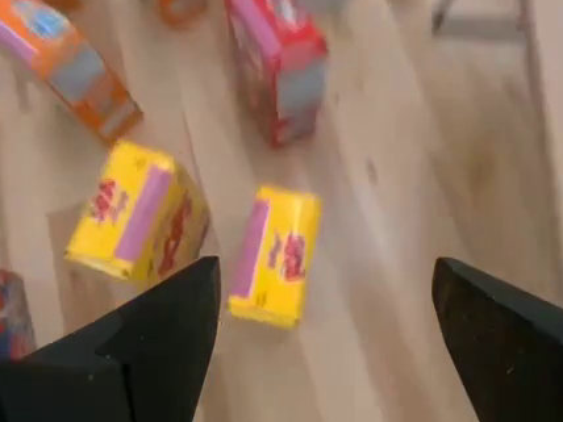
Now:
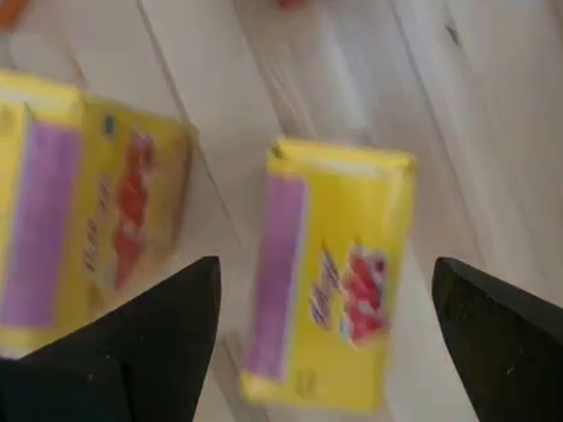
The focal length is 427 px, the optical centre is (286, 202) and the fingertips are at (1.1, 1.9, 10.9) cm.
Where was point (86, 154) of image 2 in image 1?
[170, 186]
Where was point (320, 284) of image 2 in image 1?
[272, 250]
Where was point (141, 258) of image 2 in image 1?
[173, 267]
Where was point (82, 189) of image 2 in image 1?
[164, 203]
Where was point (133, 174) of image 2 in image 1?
[181, 213]
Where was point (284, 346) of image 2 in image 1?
[251, 280]
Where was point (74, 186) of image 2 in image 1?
[162, 199]
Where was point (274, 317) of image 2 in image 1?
[247, 266]
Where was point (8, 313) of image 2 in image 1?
[120, 251]
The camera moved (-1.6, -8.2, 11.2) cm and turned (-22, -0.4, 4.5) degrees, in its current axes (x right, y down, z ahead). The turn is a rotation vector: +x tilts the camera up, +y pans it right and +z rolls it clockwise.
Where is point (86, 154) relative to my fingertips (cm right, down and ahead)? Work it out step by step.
Same point in image 1: (170, 186)
Lens distortion: small
Corrected for the turn = (170, 186) rotated by (22, 0.4, -4.5) degrees = (155, 21)
Disparity in y = 21 - 154 = -133 px
Pixels from centre = 21 - 202 = -181 px
Depth = (focal length * move down - pixels from centre * move ahead) / disparity = (427 * (-8.2) - (-181) * 11.2) / (-133) = (-3501.4 - (-2027.2)) / (-133) = -1474.2 / (-133) = 11.1 cm
Right of the camera = (x - centre x) * depth / focal length = (86 - 286) * 11.1 / 427 = -5.2 cm
Down from the camera = (y - centre y) * depth / focal length = (154 - 202) * 11.1 / 427 = -1.2 cm
Offset = (right, down, depth) - fingertips = (-5.2, -1.2, 11.1) - (1.1, 1.9, 10.9) = (-6.3, -3.1, 0.2) cm
Between the fingers? no
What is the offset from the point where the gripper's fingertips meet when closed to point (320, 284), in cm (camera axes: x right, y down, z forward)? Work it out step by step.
Same point in image 1: (272, 250)
Lens distortion: small
Corrected for the turn = (272, 250) rotated by (22, 0.4, -4.5) degrees = (272, 84)
Disparity in y = 84 - 284 = -200 px
Pixels from centre = 84 - 202 = -118 px
Depth = (focal length * move down - pixels from centre * move ahead) / disparity = (427 * (-8.2) - (-118) * 11.2) / (-200) = (-3501.4 - (-1321.6)) / (-200) = -2179.8 / (-200) = 10.9 cm
Right of the camera = (x - centre x) * depth / focal length = (320 - 286) * 10.9 / 427 = 0.9 cm
Down from the camera = (y - centre y) * depth / focal length = (284 - 202) * 10.9 / 427 = 2.1 cm
Offset = (right, down, depth) - fingertips = (0.9, 2.1, 10.9) - (1.1, 1.9, 10.9) = (-0.2, 0.2, 0.0) cm
Between the fingers? yes
